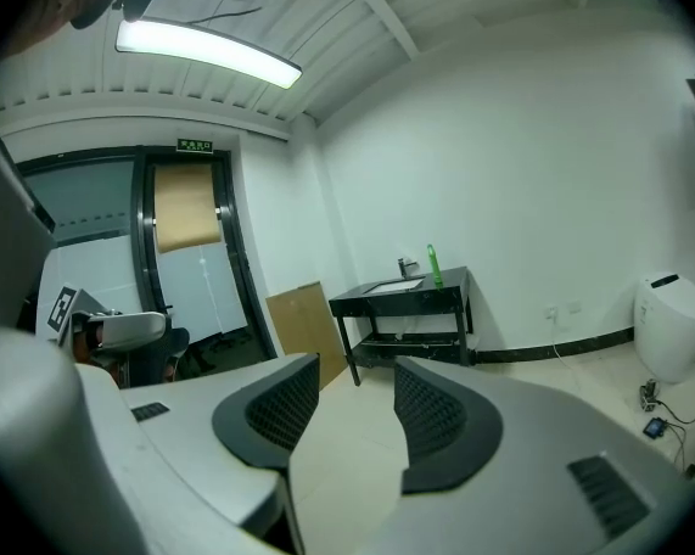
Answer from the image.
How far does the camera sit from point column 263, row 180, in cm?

154.9

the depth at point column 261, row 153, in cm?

155.1

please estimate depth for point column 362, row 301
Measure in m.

1.244

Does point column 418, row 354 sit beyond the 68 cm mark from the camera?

Yep

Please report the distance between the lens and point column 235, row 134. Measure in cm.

136.3

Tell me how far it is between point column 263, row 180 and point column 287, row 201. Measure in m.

0.310

